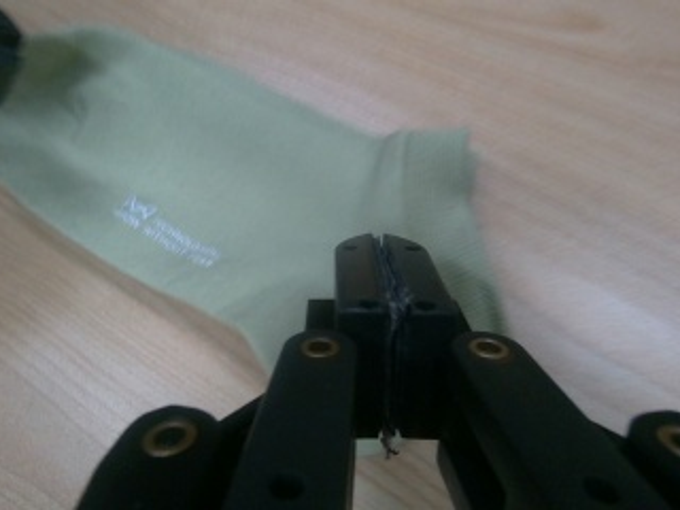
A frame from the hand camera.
How far back from the lens is the spot at (579, 120) in cm? Just the number. Answer: 16
Now determine: the spot at (587, 468) or the spot at (651, 52), which is farther from the camera? Answer: spot at (651, 52)
Estimate the distance between the camera and the spot at (545, 198). Report lengths in cm. Just the number. Answer: 15
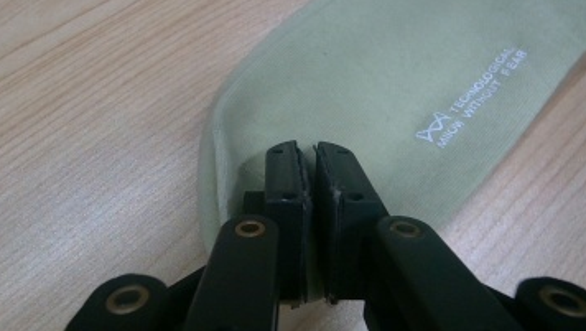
How far back from the lens is the spot at (331, 137) in cm? Just the number. Answer: 10
Now determine: the spot at (376, 246) or the spot at (483, 13), which is farther from the camera? Answer: spot at (483, 13)
Estimate the distance between the camera and the spot at (63, 88). Report lengths in cm. Just the number. Answer: 12
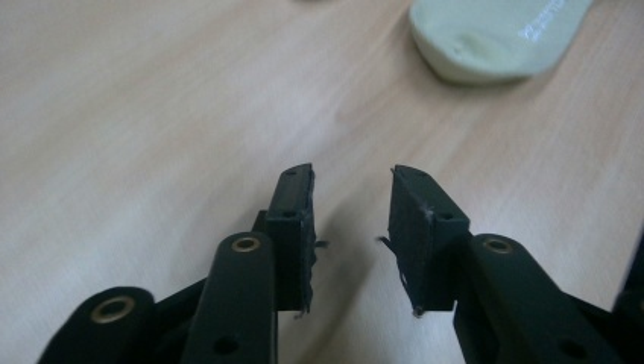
How far back from the lens is the spot at (489, 85) in cm? Just the number. Answer: 16
Now determine: the spot at (292, 40) or the spot at (553, 243), which is farther from the camera? Answer: spot at (292, 40)
Estimate the distance between the camera and the spot at (85, 241). Report lengths in cm. Just the number. Answer: 11
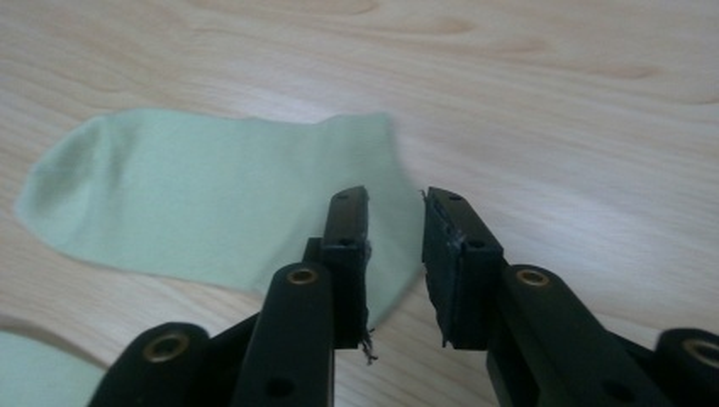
How far back from the lens is the spot at (68, 163) in cm? Just the number. Answer: 18
Now determine: the spot at (574, 167) or the spot at (270, 382), which is farther from the camera? Answer: spot at (574, 167)
Estimate the distance between the camera and the spot at (36, 116). Report lengths in cm. Just the number. Answer: 19
